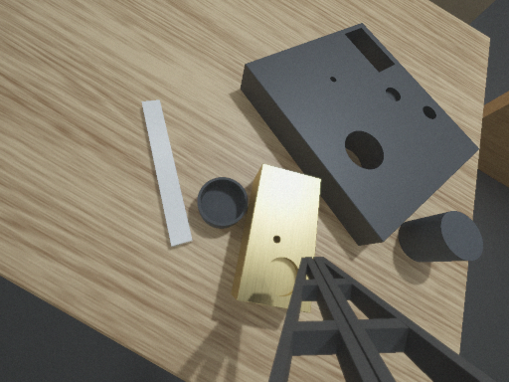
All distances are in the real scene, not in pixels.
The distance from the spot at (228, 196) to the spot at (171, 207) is 4.4 cm.
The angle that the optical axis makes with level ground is 67 deg.
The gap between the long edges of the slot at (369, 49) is 3.0 cm.
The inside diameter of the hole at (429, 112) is 1.7 cm.
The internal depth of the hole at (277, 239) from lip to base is 1.1 cm.
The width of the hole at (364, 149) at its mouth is 3.9 cm.
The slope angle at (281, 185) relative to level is 0 deg.
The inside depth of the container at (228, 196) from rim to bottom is 1.3 cm.
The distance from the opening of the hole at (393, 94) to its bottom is 0.6 cm.
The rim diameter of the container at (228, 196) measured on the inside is 3.4 cm.
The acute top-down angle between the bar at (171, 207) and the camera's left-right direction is 72 deg.
